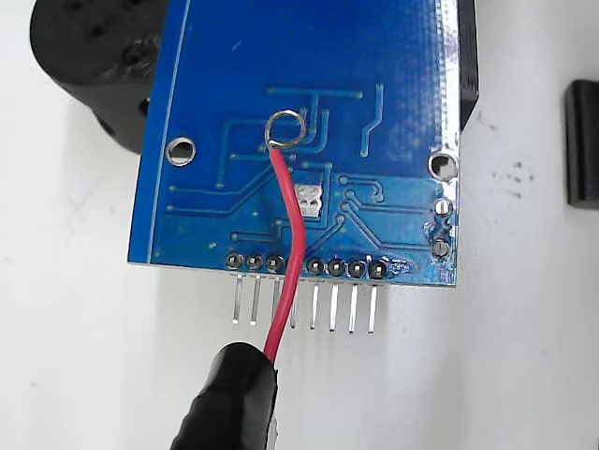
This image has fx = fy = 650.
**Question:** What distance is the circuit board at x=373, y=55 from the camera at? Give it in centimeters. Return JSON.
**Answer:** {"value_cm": 17.7}

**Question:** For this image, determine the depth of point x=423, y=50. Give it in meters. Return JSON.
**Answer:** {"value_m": 0.177}

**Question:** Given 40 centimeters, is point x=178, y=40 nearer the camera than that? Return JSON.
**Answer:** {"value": true}

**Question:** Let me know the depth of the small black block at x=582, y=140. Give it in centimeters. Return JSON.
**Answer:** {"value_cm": 23.2}

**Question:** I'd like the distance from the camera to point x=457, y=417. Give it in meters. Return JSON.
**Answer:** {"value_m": 0.228}

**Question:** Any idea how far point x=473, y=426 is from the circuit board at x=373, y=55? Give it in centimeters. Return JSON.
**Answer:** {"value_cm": 14.0}

